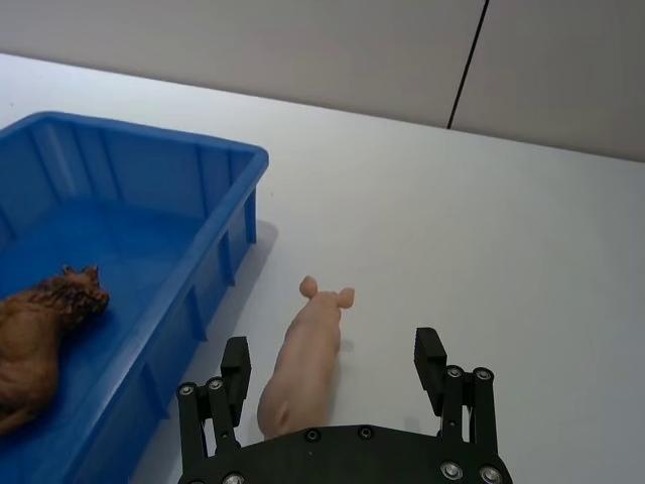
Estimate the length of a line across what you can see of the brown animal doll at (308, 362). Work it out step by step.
Actual size ~ 2.7 cm
Edge pixels: (278, 354), (333, 370)
Apparent size = sqrt((333 - 278)**2 + (370 - 354)**2) = 57 px
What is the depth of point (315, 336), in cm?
19.5
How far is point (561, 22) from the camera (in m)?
0.417
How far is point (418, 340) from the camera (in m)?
0.172
